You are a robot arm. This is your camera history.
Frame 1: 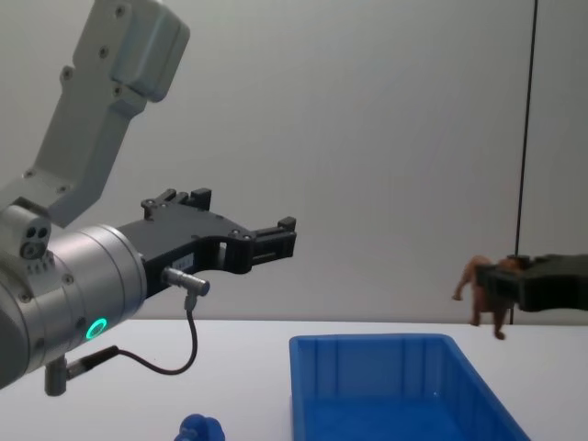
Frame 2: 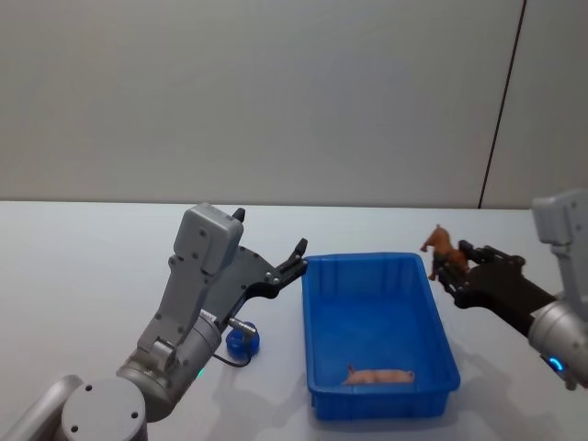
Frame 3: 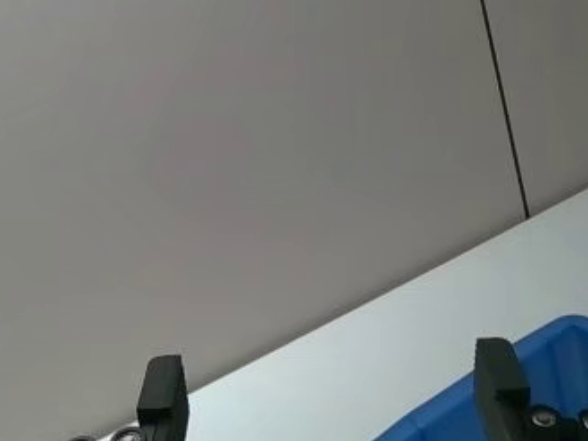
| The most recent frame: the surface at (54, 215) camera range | 51 cm. |
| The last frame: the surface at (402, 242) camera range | 64 cm. |
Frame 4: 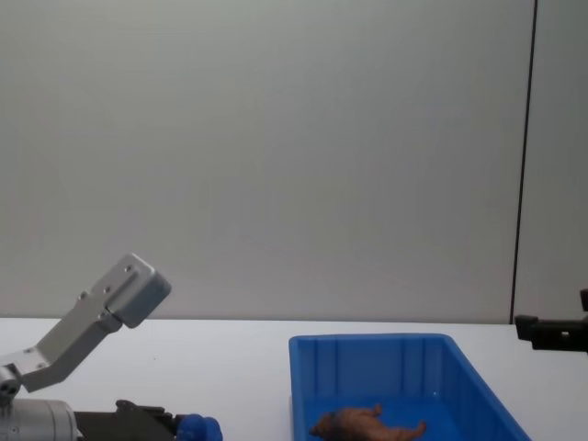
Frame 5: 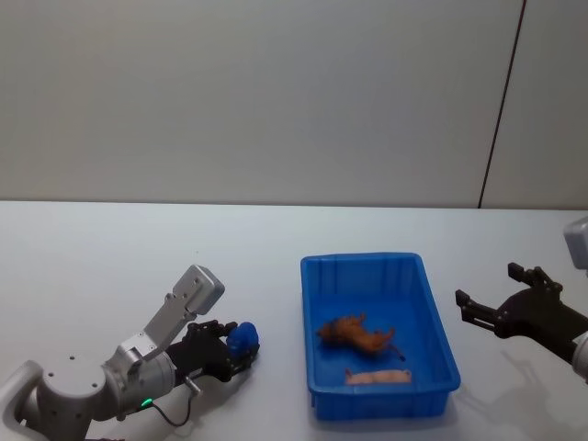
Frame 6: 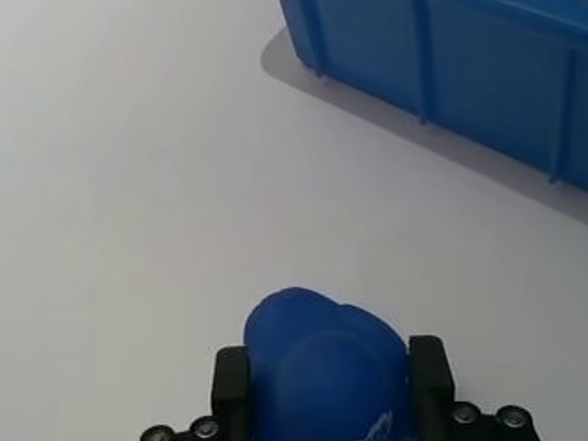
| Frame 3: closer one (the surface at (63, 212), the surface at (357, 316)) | The surface at (63, 212). |
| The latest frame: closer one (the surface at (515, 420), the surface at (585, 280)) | The surface at (515, 420). |
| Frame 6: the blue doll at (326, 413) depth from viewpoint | 16 cm. |
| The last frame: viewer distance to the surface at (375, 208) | 21 cm. |
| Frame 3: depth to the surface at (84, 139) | 50 cm. |
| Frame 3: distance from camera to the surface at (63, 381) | 54 cm. |
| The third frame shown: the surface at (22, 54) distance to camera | 47 cm. |
